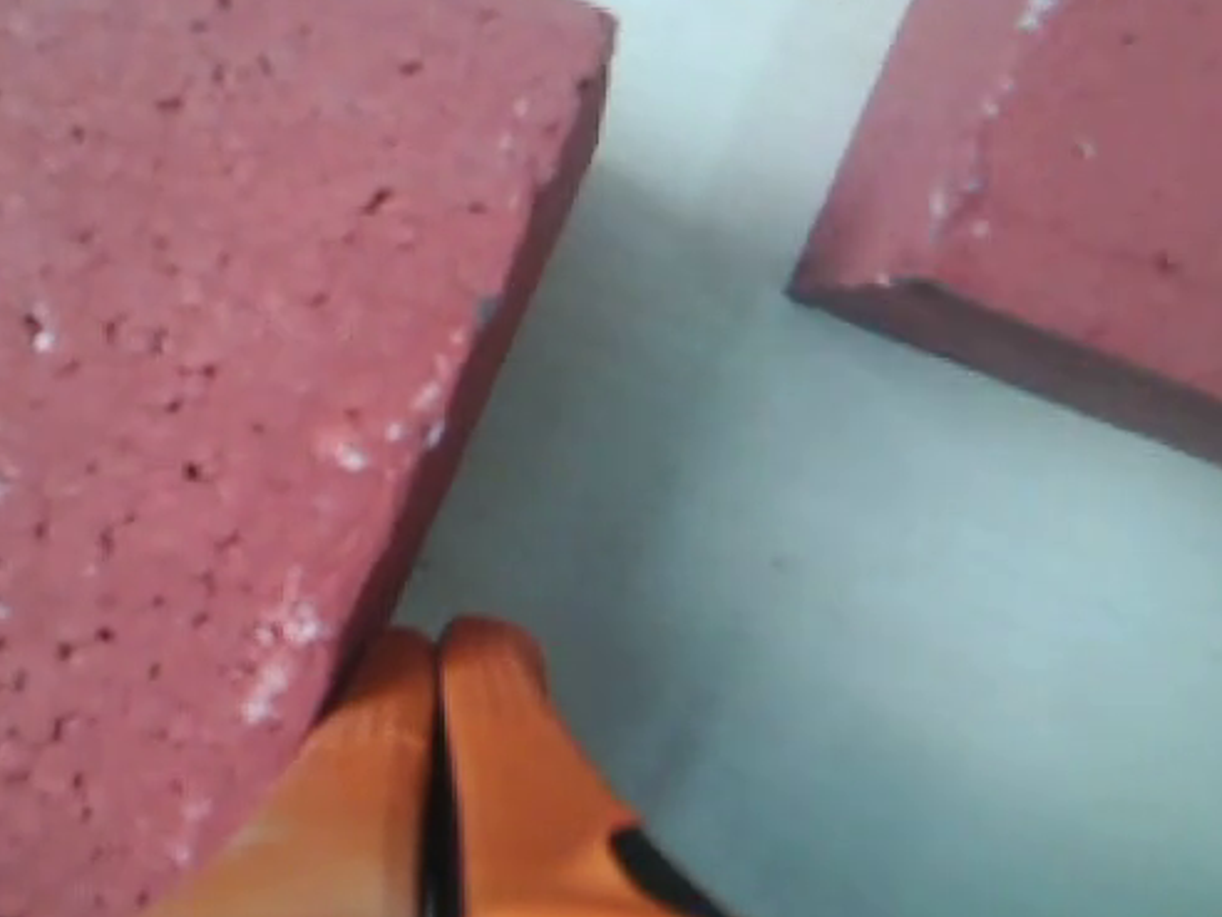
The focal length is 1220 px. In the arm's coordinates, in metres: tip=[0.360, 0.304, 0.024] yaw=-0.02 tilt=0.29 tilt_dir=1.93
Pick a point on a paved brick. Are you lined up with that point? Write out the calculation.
Paved brick: at (1074, 145)
Where the gripper would land: (470, 610)
Offset right in the picture ≈ 0.054 m
Offset up in the picture ≈ 0.055 m
Picture right, in the arm's axes = (cos(yaw), sin(yaw)) = (cos(-0.02), sin(-0.02)) = (1.000, -0.020)
Picture up, in the arm's axes = (-sin(yaw), cos(yaw)) = (0.020, 1.000)
Move = offset right × picture right + offset up × picture up = 0.054 × (1.000, -0.020) + 0.055 × (0.020, 1.000) = (0.055, 0.054) m
Target = tip + move = (0.360, 0.304) + (0.055, 0.054) = (0.415, 0.358) m
Length of the move = √(0.055² + 0.054²) = 0.077 m
Lined up (within 0.02 m)? 0.077 ≥ 0.02, so no
